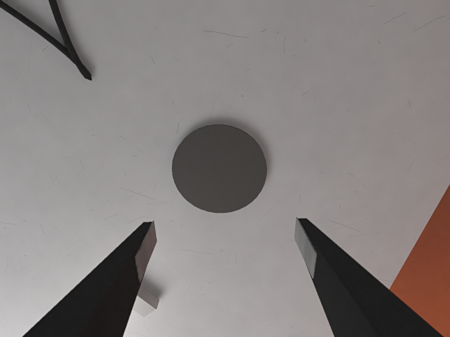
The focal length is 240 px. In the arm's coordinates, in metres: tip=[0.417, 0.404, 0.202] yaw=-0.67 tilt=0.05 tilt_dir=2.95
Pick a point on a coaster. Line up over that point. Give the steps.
Coaster: at (219, 168)
Going straight down, the gripper lands at: (228, 167)
Offset right in the picture ~ -0.009 m
Offset up in the picture ~ -0.002 m
Picture right, in the arm's axes = (cos(yaw), sin(yaw)) = (cos(-0.67), sin(-0.67)) = (0.784, -0.621)
Picture up, in the arm's axes = (-sin(yaw), cos(yaw)) = (0.621, 0.784)
Move = offset right * picture right + offset up * picture up = -0.009 * (0.784, -0.621) + (-0.002) * (0.621, 0.784) = (-0.008, 0.004) m
Target = tip + move = (0.417, 0.404) + (-0.008, 0.004) = (0.409, 0.408) m
Distance to move = sqrt((-0.008)**2 + 0.004**2) = 0.009 m
Lined up before the move (within 0.02 m)? 0.009 < 0.02, so yes
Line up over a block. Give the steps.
Block: at (145, 302)
Going straight down, the gripper lands at: (228, 167)
Offset right in the picture ~ -0.112 m
Offset up in the picture ~ -0.188 m
Picture right, in the arm's axes = (cos(yaw), sin(yaw)) = (cos(-0.67), sin(-0.67)) = (0.784, -0.621)
Picture up, in the arm's axes = (-sin(yaw), cos(yaw)) = (0.621, 0.784)
Move = offset right * picture right + offset up * picture up = -0.112 * (0.784, -0.621) + (-0.188) * (0.621, 0.784) = (-0.205, -0.078) m
Target = tip + move = (0.417, 0.404) + (-0.205, -0.078) = (0.212, 0.326) m
Distance to move = sqrt((-0.205)**2 + (-0.078)**2) = 0.219 m
Lined up before the move (within 0.02 m)? 0.219 >= 0.02, so no
